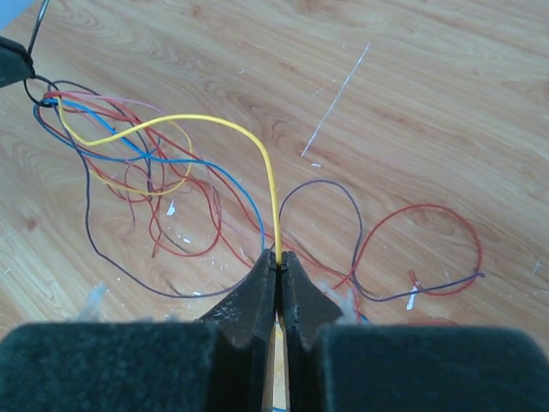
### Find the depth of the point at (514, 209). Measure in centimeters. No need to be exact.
33 cm

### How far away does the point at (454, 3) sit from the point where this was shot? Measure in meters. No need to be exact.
0.44 m

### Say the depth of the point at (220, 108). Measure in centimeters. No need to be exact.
45 cm

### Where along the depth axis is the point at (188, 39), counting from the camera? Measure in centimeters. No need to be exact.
51 cm

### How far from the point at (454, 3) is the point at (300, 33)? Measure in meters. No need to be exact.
0.18 m

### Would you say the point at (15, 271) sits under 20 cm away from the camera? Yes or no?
no

